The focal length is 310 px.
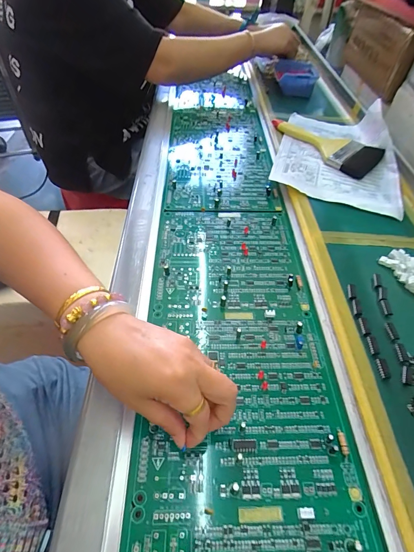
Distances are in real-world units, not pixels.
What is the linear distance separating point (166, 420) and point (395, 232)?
0.40 meters

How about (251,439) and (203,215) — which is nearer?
(251,439)

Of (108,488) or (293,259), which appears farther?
(293,259)

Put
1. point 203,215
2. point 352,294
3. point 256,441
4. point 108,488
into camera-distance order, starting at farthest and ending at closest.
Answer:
1. point 203,215
2. point 352,294
3. point 256,441
4. point 108,488

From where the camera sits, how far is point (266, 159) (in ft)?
1.87

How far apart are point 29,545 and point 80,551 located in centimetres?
6.2

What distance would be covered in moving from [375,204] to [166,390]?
0.42 meters

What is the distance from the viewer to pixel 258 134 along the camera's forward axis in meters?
0.63

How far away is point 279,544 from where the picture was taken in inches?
8.97

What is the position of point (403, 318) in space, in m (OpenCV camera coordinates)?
(0.213, 0.046, 0.340)

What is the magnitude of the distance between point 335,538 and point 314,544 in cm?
1.6

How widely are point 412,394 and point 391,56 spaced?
2.251ft

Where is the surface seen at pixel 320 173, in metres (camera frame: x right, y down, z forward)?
(0.188, -0.170, 0.521)

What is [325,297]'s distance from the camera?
0.36 m

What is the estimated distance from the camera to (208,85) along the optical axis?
32.30 inches

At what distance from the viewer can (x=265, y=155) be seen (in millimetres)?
580

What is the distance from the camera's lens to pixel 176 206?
0.48 meters

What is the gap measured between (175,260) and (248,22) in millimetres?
776

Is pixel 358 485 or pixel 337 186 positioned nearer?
pixel 358 485

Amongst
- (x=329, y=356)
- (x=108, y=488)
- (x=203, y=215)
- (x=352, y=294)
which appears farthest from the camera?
(x=203, y=215)

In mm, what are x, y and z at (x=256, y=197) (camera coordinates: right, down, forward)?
(79, -124, 497)

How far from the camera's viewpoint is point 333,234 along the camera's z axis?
16.82 inches

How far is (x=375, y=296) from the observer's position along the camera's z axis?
36.2cm
